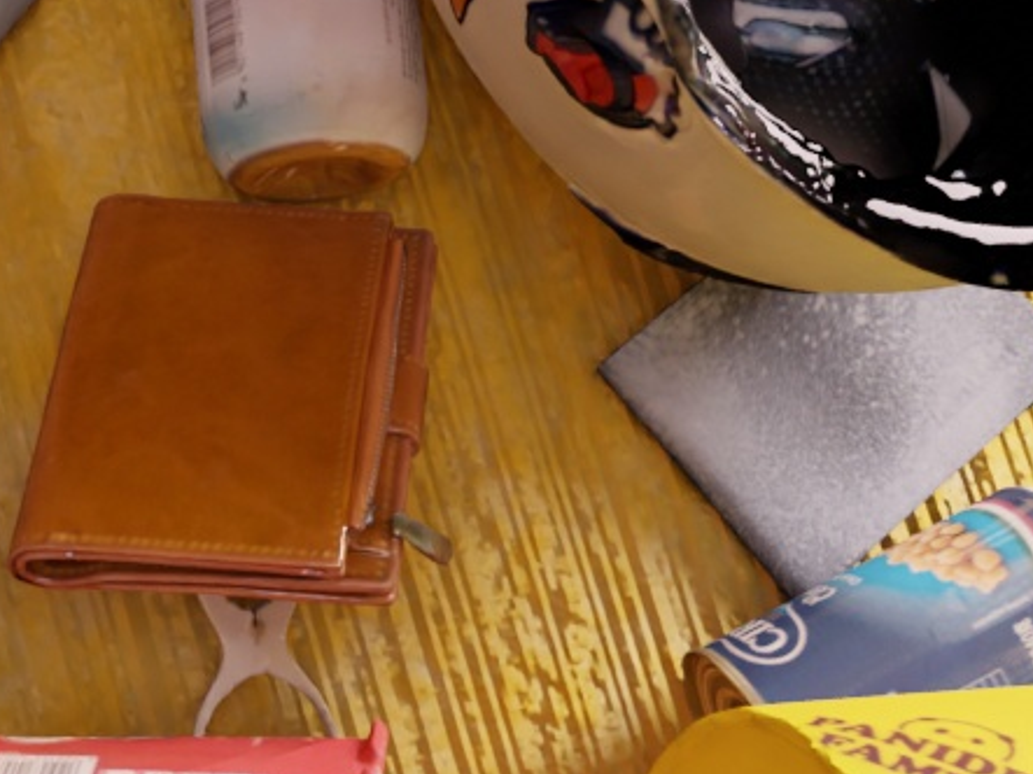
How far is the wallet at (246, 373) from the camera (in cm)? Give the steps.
Edge pixels: (43, 407), (426, 407)
True span ≈ 10.8 cm
Apparent span = 426 − 43 = 383 px
Focal length ≈ 2140 px
Distance = focal length × true span / apparent span = 2140 × 10.8 / 383 = 60.3 cm
